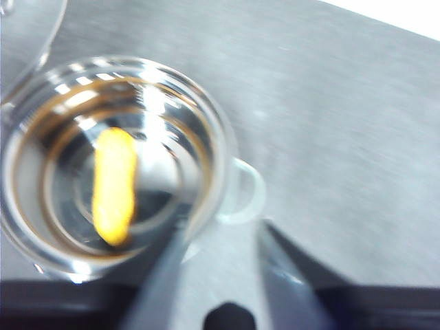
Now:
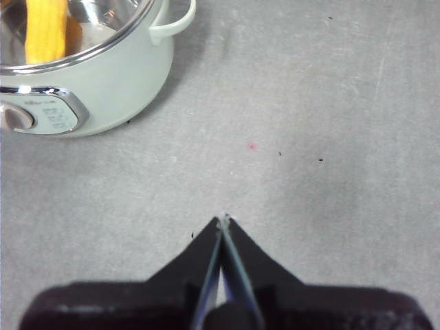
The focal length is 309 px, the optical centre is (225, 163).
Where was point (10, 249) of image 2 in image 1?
out of view
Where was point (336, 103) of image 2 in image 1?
[365, 241]
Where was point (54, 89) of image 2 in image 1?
hidden
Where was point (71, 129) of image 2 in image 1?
hidden
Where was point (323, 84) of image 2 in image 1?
[355, 221]
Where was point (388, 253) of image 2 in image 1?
out of view
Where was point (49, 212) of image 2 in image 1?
out of view
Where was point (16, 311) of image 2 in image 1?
out of view
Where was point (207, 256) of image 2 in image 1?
on the gripper
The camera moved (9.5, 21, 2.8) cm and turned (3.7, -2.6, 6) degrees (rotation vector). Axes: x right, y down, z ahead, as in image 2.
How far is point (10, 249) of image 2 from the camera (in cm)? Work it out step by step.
Match in image 1: out of view, so can't triangulate
Estimated depth ≈ 33.0 cm
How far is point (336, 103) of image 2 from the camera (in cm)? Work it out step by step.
Match in image 1: (365, 241)
Lens distortion: small
Without the rotation = (365, 241) rotated by (-3.7, 2.6, -6) degrees = (394, 248)
Disparity in y = 248 − 103 = 145 px
Pixels from centre = 248 − 163 = 85 px
Depth = (focal length × move down − pixels from centre × move ahead) ÷ disparity = (309 × 21 − 85 × 2.8) ÷ 145 = (6489 − 238) ÷ 145 = 6251 ÷ 145 = 43.1 cm
